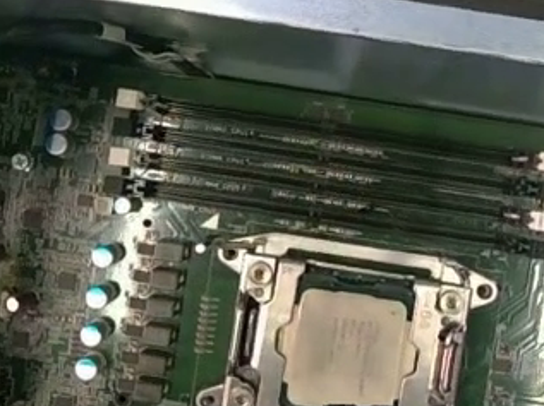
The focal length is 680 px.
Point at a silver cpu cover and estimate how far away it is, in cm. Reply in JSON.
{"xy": [357, 326], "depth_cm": 24.2}
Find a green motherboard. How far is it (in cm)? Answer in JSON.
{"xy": [102, 182], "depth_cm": 23.8}
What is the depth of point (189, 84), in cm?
25.0
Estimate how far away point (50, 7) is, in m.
0.185
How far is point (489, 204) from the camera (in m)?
0.247
